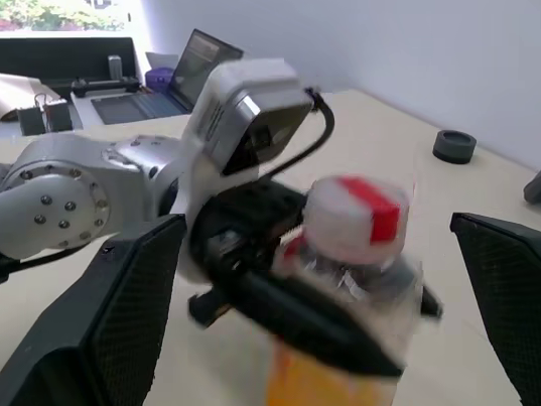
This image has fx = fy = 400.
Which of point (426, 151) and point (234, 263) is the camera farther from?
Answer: point (426, 151)
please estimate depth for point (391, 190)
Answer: 152 mm
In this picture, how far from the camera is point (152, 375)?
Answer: 80 mm
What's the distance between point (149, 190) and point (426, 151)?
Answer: 557 mm
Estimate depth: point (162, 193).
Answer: 223 mm
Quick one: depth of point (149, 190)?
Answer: 224 mm
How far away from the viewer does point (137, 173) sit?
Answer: 223 mm
